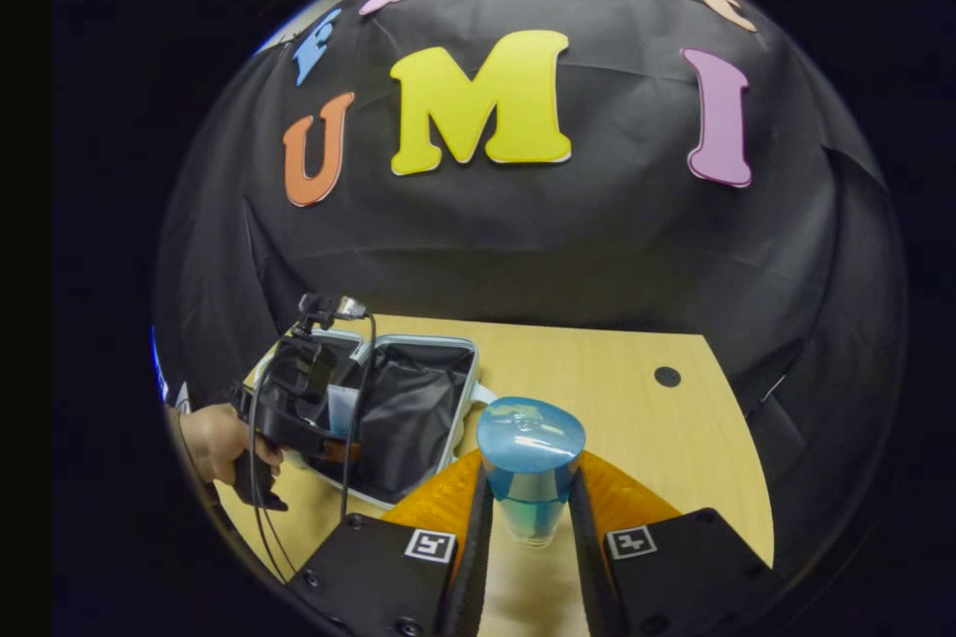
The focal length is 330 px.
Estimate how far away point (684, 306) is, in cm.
69.5
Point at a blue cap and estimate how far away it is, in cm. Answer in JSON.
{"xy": [529, 434], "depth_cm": 10.7}
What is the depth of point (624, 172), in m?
0.53
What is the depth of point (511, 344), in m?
0.68
